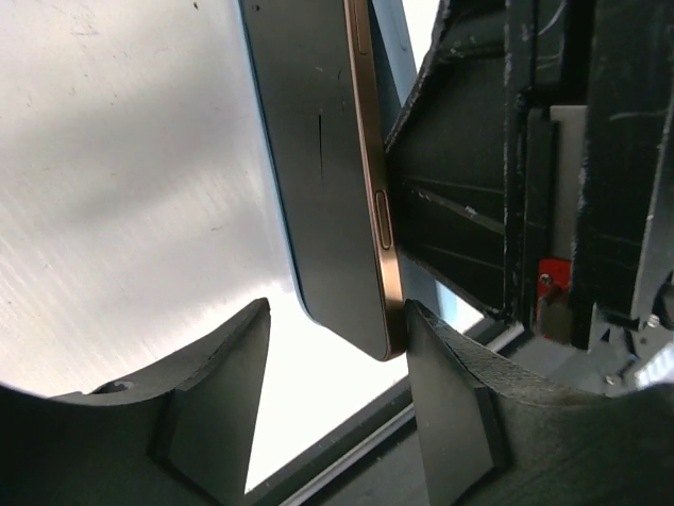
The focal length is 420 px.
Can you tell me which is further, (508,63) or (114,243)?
(114,243)

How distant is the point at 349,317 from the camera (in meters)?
0.16

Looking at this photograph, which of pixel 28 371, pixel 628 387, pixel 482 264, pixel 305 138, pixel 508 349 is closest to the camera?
pixel 482 264

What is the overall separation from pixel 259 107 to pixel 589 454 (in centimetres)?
18.2

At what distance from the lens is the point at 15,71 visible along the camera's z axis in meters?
0.16

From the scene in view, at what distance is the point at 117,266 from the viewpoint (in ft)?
0.60

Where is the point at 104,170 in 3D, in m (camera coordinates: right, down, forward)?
(-0.098, -0.035, 0.176)

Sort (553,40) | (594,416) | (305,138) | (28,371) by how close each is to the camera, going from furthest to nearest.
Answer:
(28,371) > (305,138) > (553,40) > (594,416)

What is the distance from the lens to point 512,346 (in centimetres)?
27.9

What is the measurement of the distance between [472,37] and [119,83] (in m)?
0.15

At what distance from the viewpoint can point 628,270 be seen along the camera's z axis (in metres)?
0.07

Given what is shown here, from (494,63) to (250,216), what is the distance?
0.14 m

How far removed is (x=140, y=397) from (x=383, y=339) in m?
0.09

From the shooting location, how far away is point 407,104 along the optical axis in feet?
0.35

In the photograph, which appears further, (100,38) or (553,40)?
(100,38)

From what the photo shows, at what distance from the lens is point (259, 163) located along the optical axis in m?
0.20

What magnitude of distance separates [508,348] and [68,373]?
253 mm

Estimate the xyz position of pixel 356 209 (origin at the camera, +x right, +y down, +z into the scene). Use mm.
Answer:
(6, -14, 134)

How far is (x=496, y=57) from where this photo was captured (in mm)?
82

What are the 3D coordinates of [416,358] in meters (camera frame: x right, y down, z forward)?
(0.023, 0.031, 0.123)

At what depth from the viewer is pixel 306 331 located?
22.3cm

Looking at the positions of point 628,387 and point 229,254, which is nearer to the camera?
point 229,254

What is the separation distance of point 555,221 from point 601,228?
11mm
